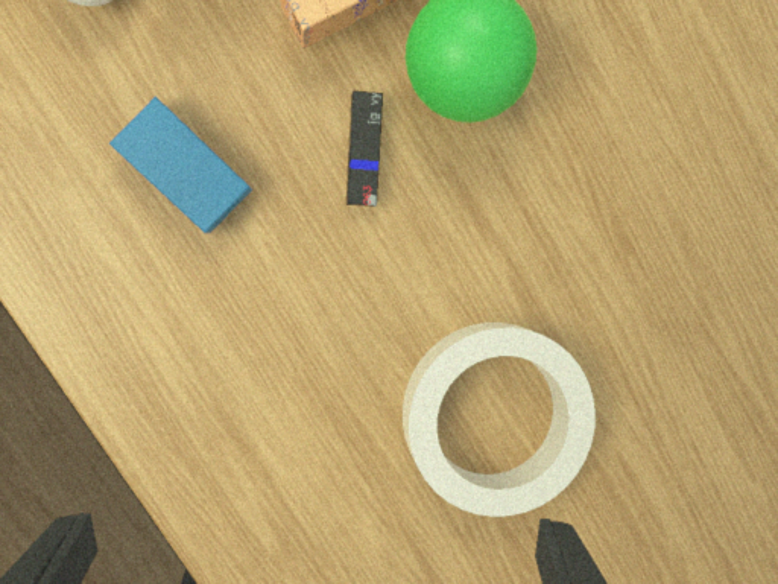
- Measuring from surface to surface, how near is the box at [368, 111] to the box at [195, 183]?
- 5.1 cm.
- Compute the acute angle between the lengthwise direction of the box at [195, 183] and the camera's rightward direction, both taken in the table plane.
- 44°.
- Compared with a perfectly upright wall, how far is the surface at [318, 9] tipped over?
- 89°.
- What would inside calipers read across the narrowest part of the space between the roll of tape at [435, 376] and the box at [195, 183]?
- 13.4 cm.
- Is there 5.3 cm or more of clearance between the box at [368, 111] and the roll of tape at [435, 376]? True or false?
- True.
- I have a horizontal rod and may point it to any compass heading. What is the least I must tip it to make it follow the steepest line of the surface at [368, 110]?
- 0°.
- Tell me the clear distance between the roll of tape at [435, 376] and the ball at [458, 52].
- 11.1 cm.
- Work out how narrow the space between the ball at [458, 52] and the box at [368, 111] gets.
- 1.7 cm.
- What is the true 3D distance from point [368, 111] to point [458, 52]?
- 6.6 cm.
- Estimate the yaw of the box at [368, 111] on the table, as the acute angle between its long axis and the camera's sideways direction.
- 87°.
